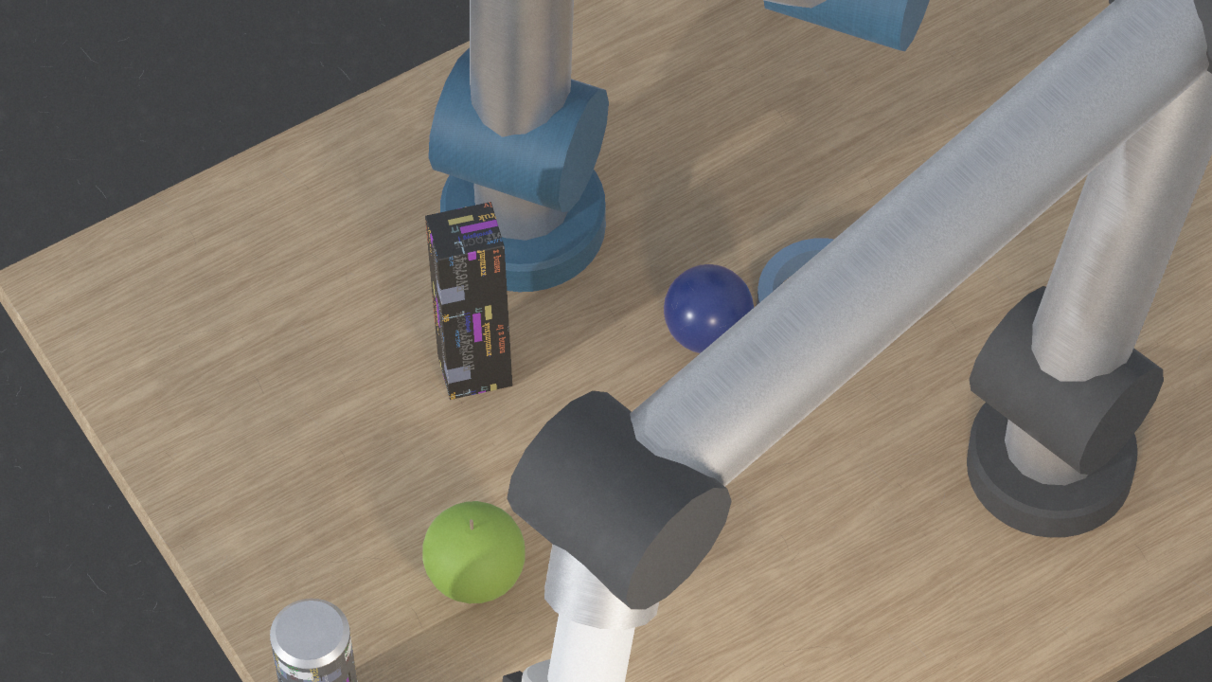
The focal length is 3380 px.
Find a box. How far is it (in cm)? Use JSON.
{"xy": [470, 299], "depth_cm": 240.5}
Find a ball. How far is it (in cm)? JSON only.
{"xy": [704, 305], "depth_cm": 247.5}
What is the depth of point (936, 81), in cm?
266.7
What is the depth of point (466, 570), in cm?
236.1
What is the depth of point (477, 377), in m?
2.490
